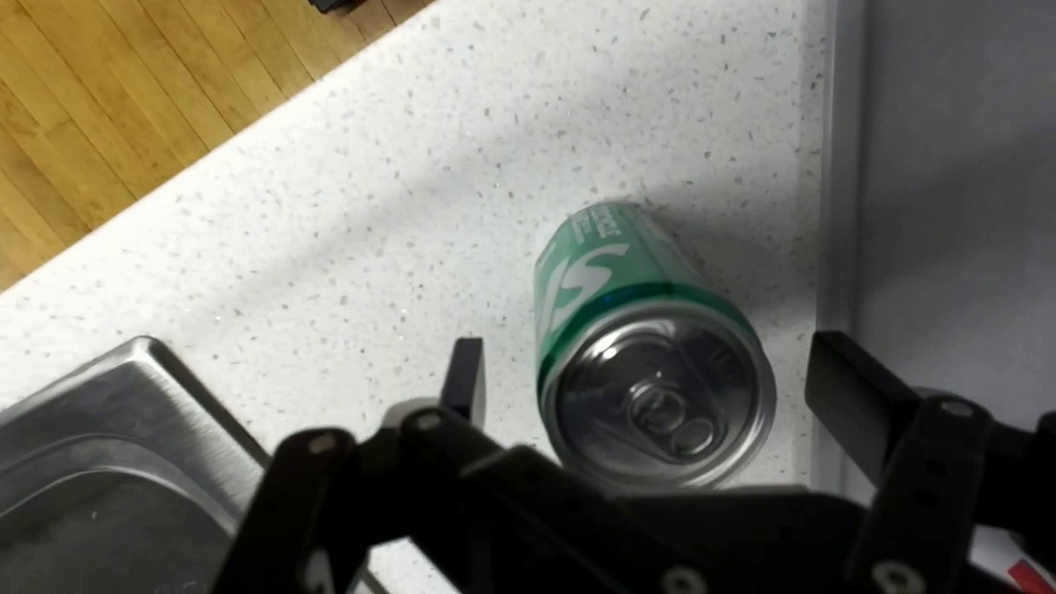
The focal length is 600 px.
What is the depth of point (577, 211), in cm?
23.5
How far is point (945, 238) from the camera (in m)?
0.233
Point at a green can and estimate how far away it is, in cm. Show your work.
Location: (647, 342)
Edges: (535, 350), (759, 342)
Apparent size = sqrt((759 - 535)**2 + (350 - 342)**2) = 224 px
True size ~ 5.2 cm
Depth = focal length * true size / apparent size = 600 * 5.2 / 224 = 13.9 cm
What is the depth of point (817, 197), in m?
0.230
